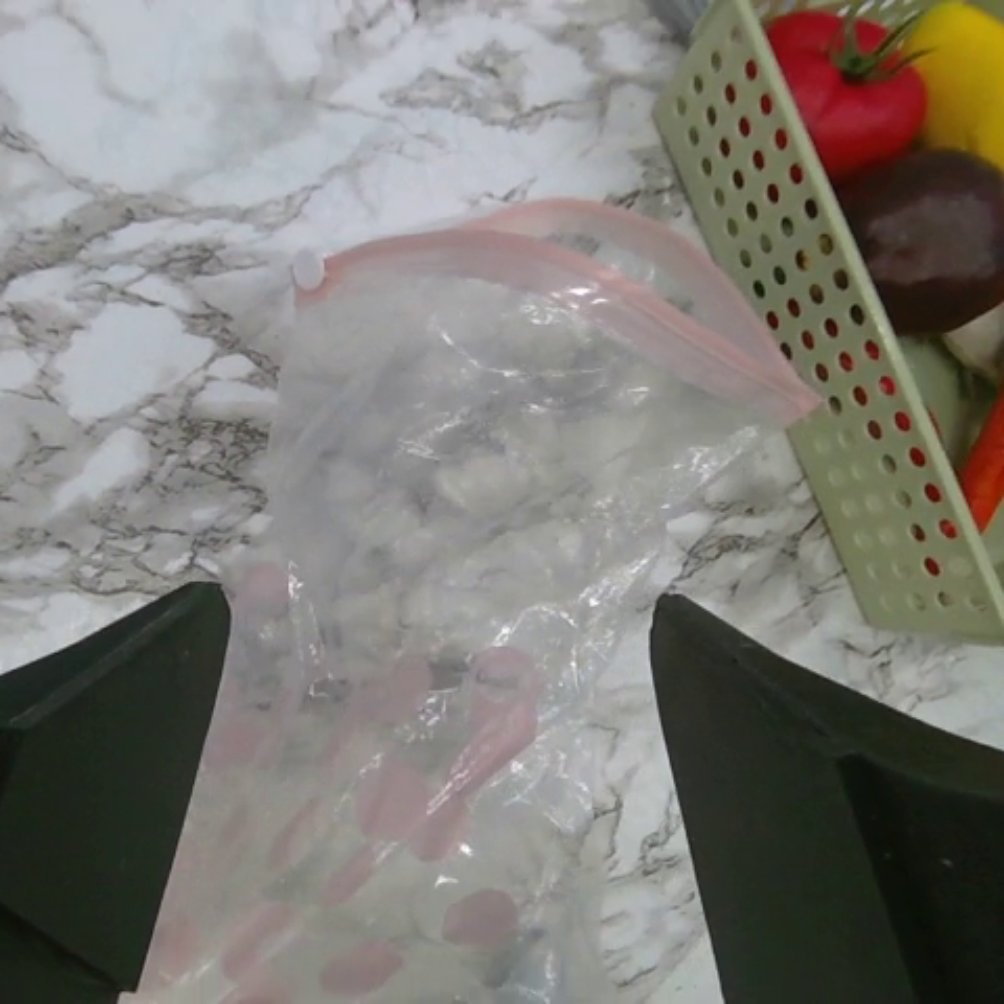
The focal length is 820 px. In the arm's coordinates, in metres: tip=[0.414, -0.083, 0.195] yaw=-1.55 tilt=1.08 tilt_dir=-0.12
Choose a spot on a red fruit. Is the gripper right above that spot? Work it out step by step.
Red fruit: pixel (858, 93)
Where the gripper would land: (334, 644)
Offset right in the picture ≈ 0.197 m
Offset up in the picture ≈ 0.217 m
Picture right, in the arm's axes = (cos(yaw), sin(yaw)) = (cos(-1.55), sin(-1.55)) = (0.021, -1.000)
Picture up, in the arm's axes = (-sin(yaw), cos(yaw)) = (1.000, 0.021)
Move = offset right × picture right + offset up × picture up = 0.197 × (0.021, -1.000) + 0.217 × (1.000, 0.021) = (0.221, -0.192) m
Target = tip + move = (0.414, -0.083) + (0.221, -0.192) = (0.635, -0.275) m
Distance to move = √(0.221² + (-0.192)²) = 0.293 m
Lined up (within 0.02 m)? 0.293 ≥ 0.02, so no
